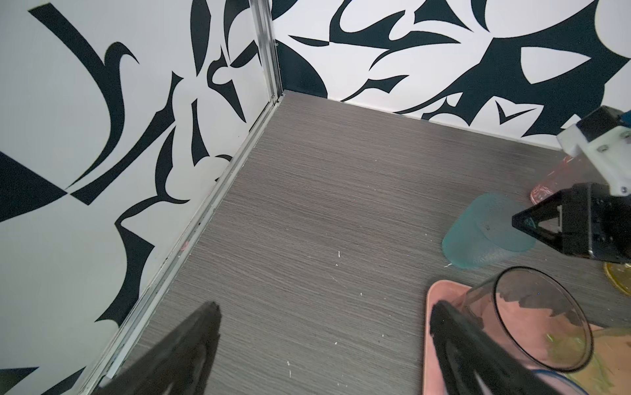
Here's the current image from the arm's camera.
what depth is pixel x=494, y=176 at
Roughly 47.2 centimetres from the viewpoint.
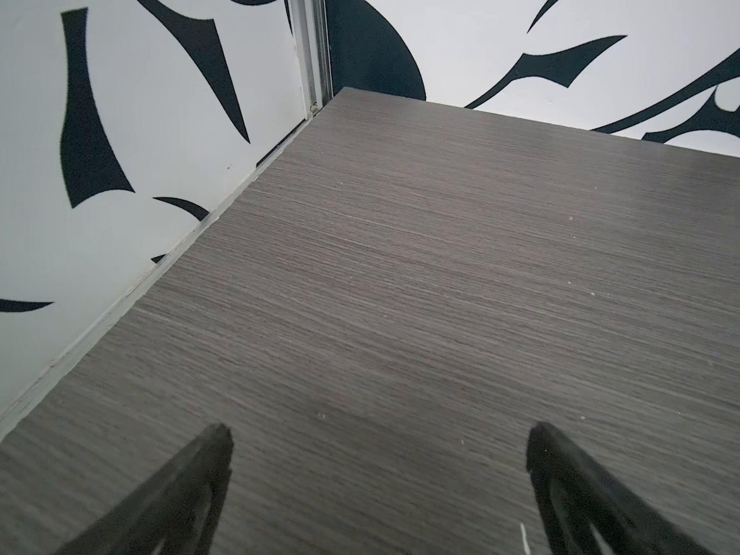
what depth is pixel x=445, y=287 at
Roughly 21.3 centimetres from the viewpoint.
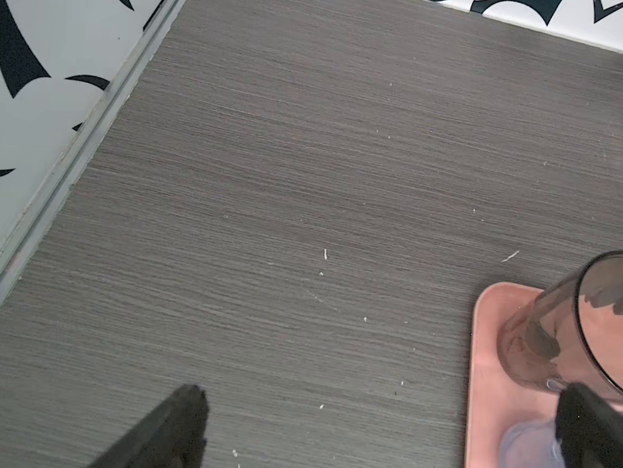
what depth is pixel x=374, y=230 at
Roughly 36.4 centimetres from the viewpoint.
